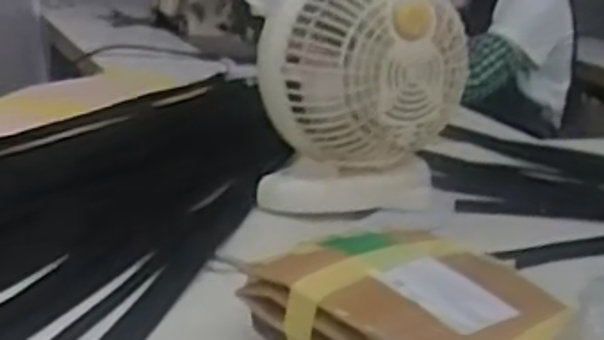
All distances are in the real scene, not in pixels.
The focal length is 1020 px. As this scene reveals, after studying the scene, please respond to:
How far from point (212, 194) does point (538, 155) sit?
511 mm

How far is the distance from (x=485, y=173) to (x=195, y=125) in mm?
407

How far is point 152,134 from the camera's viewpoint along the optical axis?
1294mm

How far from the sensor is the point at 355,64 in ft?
3.289

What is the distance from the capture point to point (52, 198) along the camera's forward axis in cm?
101.7

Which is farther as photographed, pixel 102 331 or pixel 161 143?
pixel 161 143

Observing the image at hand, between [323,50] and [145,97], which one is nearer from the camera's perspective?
[323,50]

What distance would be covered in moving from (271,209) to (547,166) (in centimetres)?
45.1

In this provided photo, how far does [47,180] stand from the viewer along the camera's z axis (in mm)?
1070

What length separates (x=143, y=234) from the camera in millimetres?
939

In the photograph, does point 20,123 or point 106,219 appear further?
point 20,123

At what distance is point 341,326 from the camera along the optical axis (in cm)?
67.6

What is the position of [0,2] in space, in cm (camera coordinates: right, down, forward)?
(-76.0, -42.3, 253.5)

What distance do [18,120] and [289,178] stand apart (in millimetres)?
413

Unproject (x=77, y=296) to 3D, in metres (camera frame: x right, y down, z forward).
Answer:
(-0.179, 0.101, 0.802)

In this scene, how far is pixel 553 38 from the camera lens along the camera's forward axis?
1.946 m

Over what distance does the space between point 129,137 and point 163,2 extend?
1006 millimetres

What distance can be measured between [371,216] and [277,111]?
0.555 ft

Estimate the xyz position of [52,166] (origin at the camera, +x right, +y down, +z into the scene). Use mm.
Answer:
(-279, -4, 1126)

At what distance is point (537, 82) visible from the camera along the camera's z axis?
6.579 ft

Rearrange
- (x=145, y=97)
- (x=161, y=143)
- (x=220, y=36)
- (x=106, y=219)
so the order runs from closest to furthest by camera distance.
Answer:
(x=106, y=219) < (x=161, y=143) < (x=145, y=97) < (x=220, y=36)

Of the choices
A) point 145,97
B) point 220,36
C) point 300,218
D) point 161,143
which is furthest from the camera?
point 220,36

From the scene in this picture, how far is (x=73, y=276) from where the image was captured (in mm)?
835
